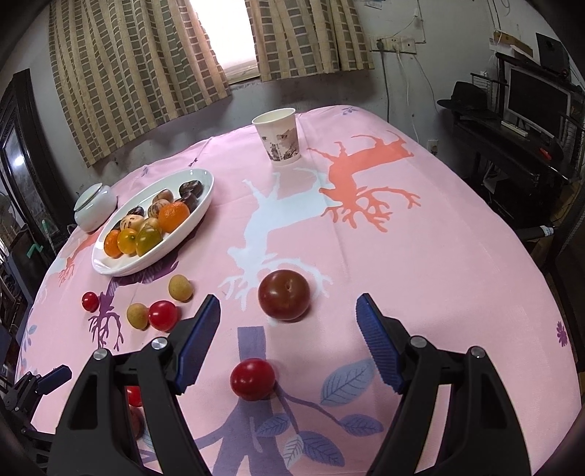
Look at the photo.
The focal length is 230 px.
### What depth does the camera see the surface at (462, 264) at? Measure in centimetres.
15.4 centimetres

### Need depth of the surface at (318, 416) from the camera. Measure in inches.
4.5 inches

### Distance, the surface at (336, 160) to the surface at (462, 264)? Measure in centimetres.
23.1 centimetres

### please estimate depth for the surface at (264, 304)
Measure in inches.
6.5 inches

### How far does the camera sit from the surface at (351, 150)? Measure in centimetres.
33.0 centimetres

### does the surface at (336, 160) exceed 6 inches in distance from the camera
yep

